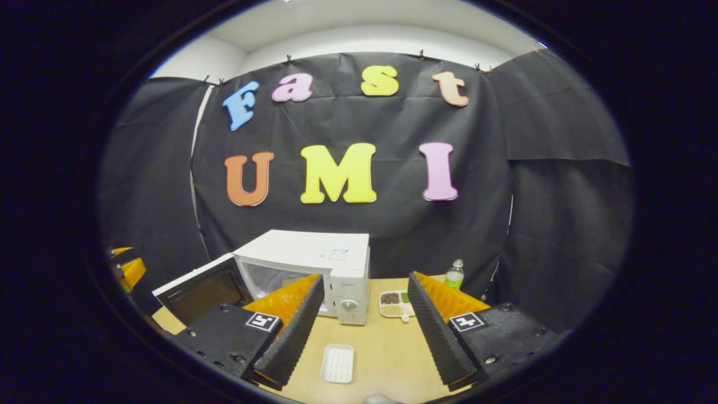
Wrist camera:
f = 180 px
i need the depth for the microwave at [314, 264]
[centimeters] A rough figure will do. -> 44 cm
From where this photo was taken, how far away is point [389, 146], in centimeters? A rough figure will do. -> 77 cm
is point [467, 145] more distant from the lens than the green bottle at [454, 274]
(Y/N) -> Y
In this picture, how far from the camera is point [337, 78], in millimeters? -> 713 mm
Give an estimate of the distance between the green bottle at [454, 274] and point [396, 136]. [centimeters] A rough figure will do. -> 69 cm
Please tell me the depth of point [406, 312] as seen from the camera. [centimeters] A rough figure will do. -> 50 cm
